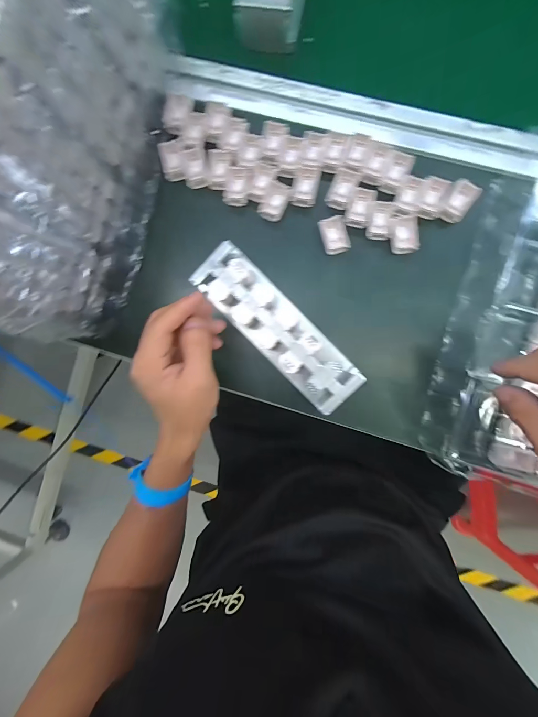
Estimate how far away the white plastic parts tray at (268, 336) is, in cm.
30.1
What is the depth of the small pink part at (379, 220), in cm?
30.8
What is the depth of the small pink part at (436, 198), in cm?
29.8
